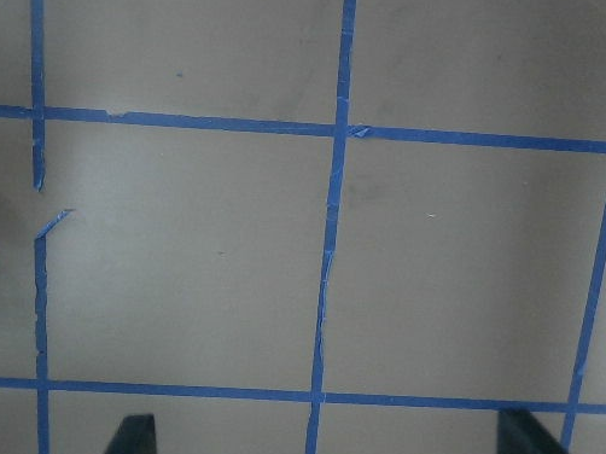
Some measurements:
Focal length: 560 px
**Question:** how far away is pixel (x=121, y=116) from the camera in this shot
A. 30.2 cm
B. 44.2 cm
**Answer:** B

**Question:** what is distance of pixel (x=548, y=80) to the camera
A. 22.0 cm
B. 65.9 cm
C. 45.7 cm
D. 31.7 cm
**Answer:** C

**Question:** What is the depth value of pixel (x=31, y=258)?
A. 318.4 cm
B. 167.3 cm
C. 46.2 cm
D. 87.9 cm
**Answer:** C

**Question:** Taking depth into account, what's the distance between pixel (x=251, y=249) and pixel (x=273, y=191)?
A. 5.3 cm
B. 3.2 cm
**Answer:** A

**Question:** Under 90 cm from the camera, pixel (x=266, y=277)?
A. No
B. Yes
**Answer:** B

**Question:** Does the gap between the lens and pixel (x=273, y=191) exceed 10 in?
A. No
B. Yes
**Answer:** B

